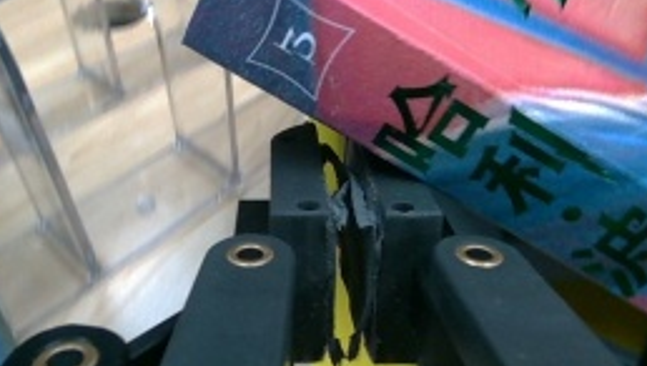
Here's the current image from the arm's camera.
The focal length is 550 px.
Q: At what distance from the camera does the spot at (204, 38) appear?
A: ~0.091 m
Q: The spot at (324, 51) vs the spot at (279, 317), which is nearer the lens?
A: The spot at (279, 317)
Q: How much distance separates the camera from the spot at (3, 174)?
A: ~0.266 m
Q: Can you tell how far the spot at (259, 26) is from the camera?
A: ~0.088 m
